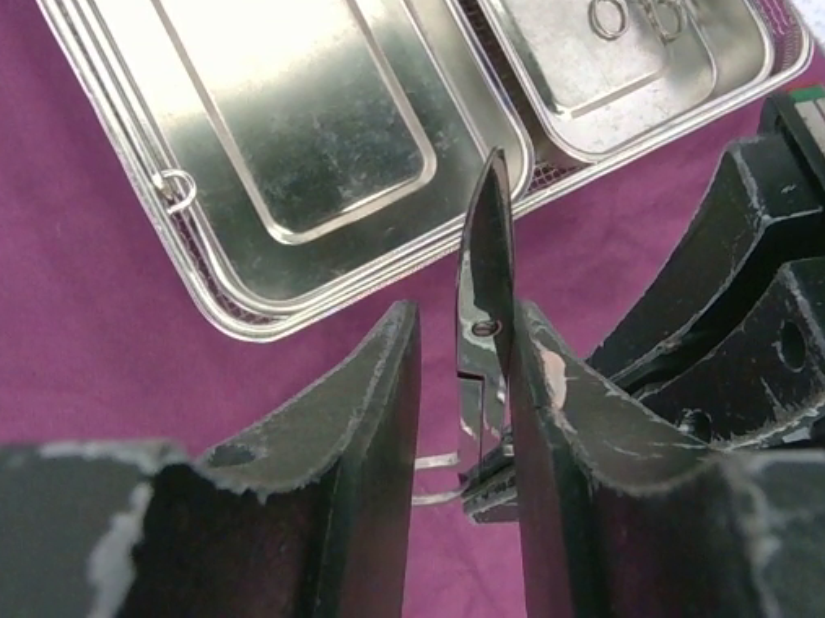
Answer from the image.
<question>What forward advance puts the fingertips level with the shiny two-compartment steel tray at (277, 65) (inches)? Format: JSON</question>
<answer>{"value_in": 8.3}</answer>
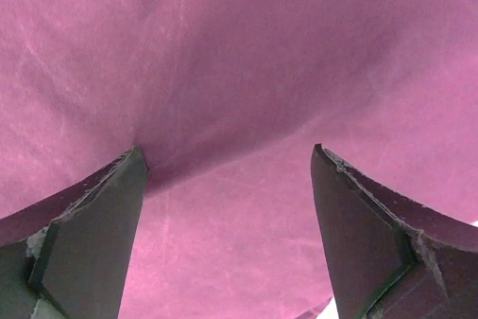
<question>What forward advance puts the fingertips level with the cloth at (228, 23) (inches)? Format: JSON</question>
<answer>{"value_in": 0.7}</answer>
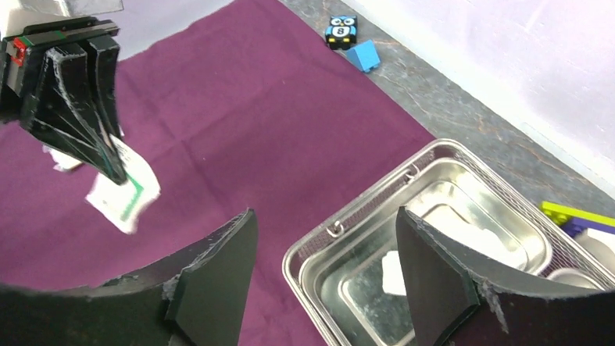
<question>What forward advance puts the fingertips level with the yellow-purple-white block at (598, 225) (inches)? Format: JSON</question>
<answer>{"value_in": 4.4}</answer>
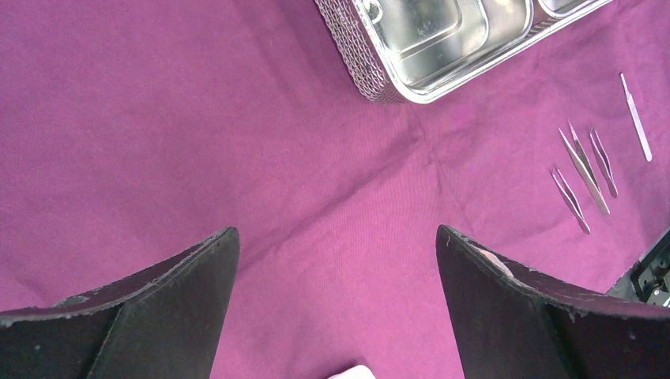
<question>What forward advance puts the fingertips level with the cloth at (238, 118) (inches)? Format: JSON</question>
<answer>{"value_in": 5.1}</answer>
